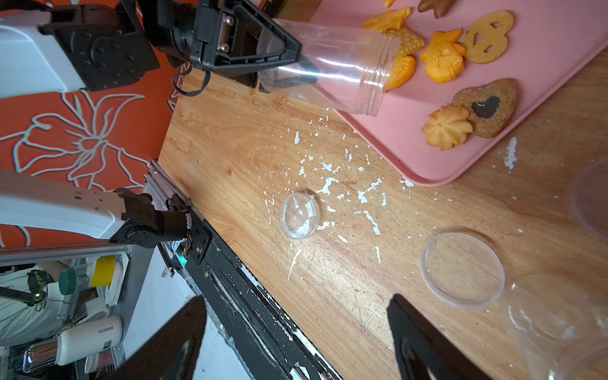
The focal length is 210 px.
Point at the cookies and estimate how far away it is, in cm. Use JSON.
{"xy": [443, 60], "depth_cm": 22.2}
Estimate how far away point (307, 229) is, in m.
0.317
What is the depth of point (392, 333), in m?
0.094
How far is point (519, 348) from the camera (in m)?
0.181
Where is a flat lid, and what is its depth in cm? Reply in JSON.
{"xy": [462, 270], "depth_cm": 20.9}
